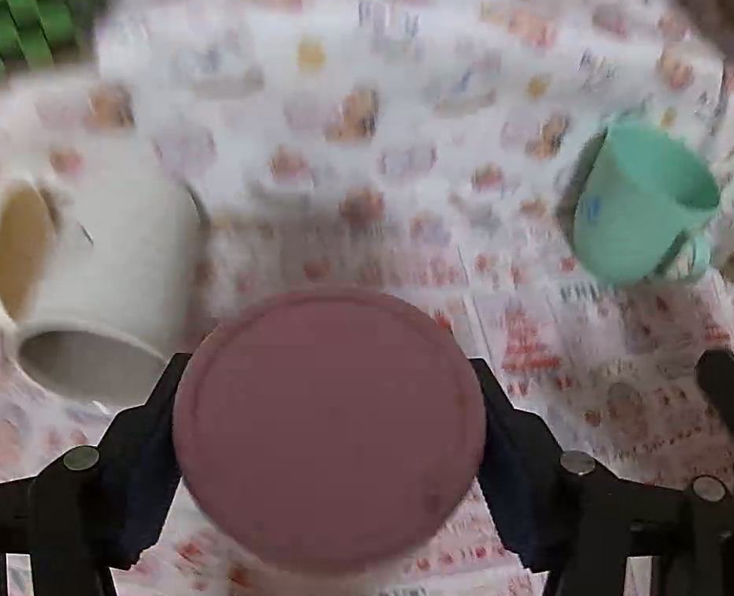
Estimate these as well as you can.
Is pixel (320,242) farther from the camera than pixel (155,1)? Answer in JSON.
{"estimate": true}
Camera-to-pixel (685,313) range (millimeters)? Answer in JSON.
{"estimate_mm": 305}
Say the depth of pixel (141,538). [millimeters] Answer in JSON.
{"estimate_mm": 70}
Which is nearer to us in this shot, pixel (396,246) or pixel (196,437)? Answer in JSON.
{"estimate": "pixel (196,437)"}
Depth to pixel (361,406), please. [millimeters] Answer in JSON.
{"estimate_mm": 92}
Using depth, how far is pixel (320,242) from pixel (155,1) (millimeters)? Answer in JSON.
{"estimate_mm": 176}
